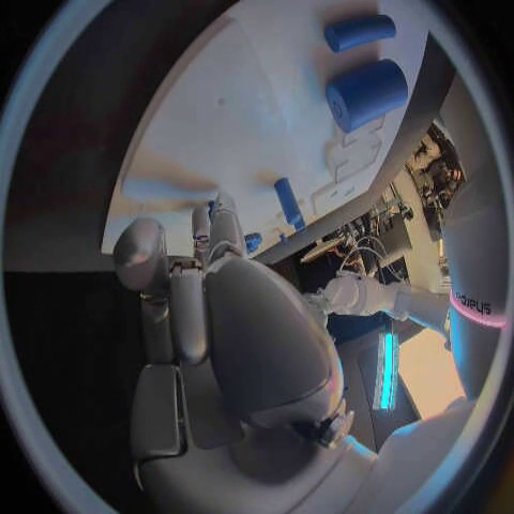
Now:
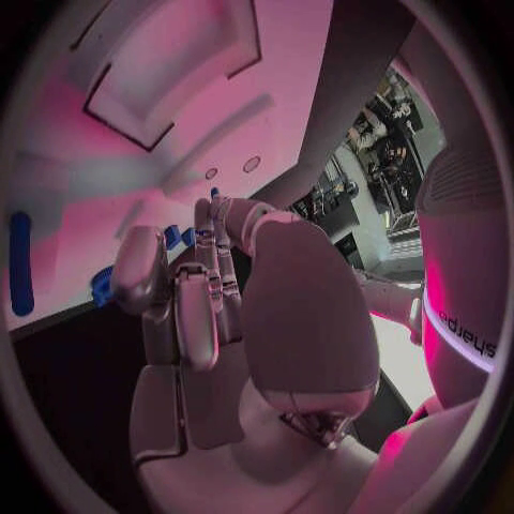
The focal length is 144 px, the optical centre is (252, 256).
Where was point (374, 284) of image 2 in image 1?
[417, 295]
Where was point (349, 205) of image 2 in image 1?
[403, 228]
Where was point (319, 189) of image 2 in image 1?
[375, 209]
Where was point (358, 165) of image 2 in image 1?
[414, 187]
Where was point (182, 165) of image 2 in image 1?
[327, 187]
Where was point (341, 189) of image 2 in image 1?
[395, 210]
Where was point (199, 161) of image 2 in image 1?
[333, 187]
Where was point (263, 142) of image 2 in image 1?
[356, 181]
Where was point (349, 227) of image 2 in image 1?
[401, 251]
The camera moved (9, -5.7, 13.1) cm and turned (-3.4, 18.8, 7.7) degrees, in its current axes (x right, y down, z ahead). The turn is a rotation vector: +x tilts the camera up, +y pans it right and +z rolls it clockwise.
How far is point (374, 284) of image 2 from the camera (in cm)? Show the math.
Match in image 1: (417, 295)
Lens distortion: too large to triangulate
Depth ≈ 37.8 cm
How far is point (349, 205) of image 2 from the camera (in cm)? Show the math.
Match in image 1: (403, 228)
Lens distortion: too large to triangulate
Depth ≈ 131.2 cm
